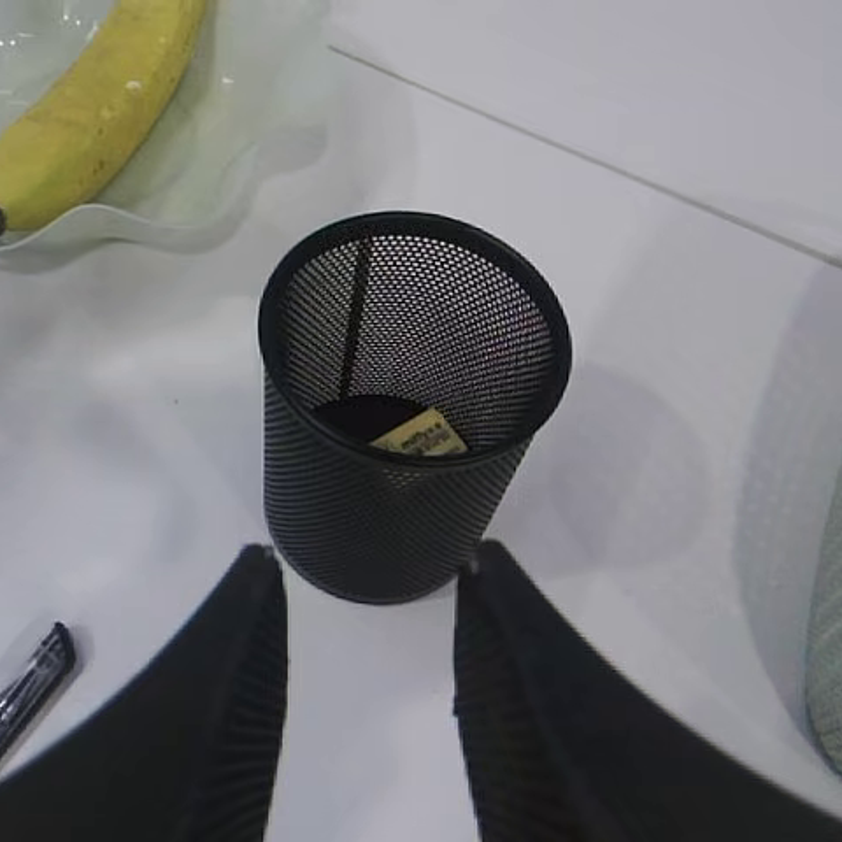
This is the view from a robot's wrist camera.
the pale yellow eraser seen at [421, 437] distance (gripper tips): 18.6 cm.
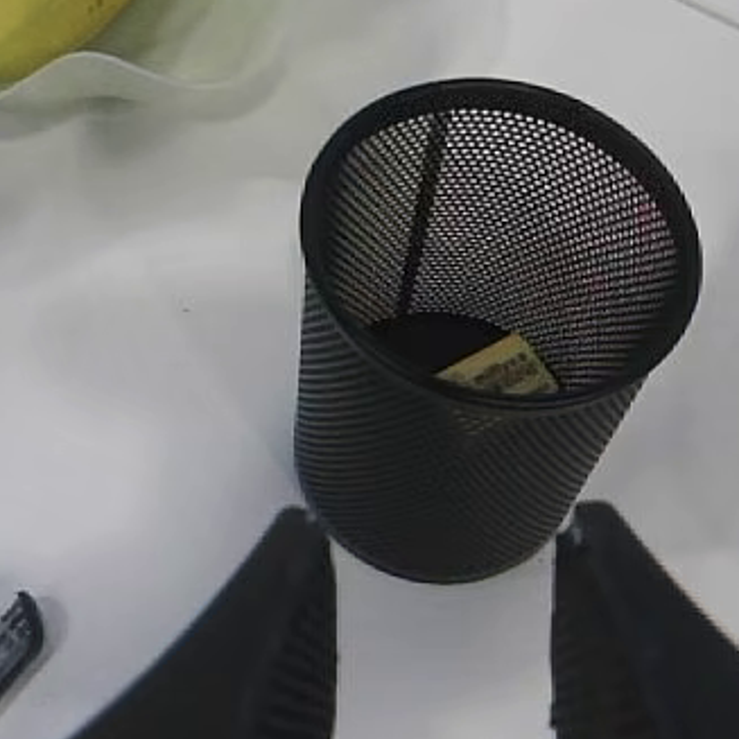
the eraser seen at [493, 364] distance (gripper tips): 18.7 cm.
